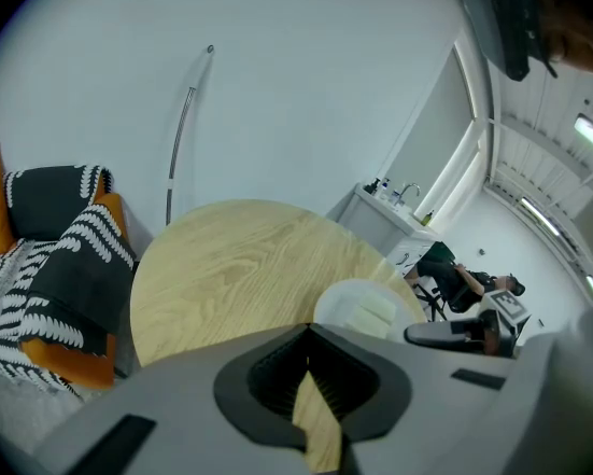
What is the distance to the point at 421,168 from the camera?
4.276 feet

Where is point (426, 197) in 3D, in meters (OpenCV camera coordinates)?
(1.806, -0.584, 1.856)

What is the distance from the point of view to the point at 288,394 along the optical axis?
0.07 metres

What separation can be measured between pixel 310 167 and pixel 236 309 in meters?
0.81

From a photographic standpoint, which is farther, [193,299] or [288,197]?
[288,197]

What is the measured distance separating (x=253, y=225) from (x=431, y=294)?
7.486 ft

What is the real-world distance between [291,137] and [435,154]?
5.103ft

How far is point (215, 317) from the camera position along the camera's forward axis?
0.17 meters

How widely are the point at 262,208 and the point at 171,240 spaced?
251 millimetres

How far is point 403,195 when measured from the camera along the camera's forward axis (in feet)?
4.06

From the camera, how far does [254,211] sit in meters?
0.42

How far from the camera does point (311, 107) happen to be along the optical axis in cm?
63.0

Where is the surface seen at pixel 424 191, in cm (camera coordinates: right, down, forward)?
(156.9, -59.7, 164.3)

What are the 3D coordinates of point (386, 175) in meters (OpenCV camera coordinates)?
(0.702, -0.501, 1.131)

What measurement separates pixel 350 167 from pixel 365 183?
21.7cm

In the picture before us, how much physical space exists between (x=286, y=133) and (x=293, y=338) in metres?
0.80

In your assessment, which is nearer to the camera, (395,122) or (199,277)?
(199,277)

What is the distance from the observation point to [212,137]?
0.57 meters

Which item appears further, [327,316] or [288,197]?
[288,197]

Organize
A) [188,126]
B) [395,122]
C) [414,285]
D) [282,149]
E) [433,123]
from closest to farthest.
[188,126]
[282,149]
[395,122]
[433,123]
[414,285]

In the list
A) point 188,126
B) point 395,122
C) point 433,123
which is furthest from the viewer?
point 433,123

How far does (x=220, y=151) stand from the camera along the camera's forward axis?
0.61 meters

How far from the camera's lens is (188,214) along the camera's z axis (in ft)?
1.01
